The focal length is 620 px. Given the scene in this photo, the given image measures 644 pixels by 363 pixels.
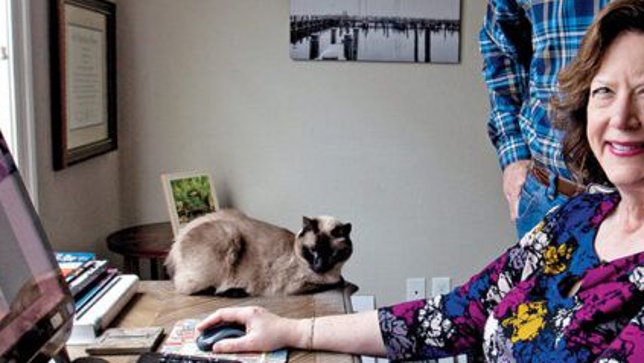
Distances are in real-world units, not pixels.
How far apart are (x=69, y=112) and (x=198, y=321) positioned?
0.98m

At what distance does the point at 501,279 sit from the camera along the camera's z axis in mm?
1129

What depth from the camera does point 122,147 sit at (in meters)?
2.63

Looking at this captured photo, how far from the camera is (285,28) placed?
2525 mm

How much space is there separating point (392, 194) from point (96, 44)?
121 centimetres

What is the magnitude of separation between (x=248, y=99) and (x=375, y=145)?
536mm

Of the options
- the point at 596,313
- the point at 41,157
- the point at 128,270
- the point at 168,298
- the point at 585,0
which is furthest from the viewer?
the point at 128,270

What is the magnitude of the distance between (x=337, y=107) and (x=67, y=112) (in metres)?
0.97

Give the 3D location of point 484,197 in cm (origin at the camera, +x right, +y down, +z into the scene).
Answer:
(71, 7, 262)

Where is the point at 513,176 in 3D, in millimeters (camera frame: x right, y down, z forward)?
(474, -11, 1464)

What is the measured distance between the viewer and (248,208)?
2658 mm

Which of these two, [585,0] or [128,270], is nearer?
[585,0]

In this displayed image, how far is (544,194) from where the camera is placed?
1332mm

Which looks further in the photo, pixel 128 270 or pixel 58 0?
pixel 128 270

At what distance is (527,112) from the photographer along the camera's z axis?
56.5 inches

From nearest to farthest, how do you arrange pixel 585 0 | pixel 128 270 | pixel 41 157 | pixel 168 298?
pixel 585 0 → pixel 168 298 → pixel 41 157 → pixel 128 270

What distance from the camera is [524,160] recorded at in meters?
1.46

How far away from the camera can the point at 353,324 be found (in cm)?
120

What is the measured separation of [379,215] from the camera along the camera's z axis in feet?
8.70

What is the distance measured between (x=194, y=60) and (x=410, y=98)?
0.86 metres

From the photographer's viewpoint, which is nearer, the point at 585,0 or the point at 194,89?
the point at 585,0

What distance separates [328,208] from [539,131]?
1404mm

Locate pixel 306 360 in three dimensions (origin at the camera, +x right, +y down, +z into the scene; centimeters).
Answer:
(-1, 31, 117)
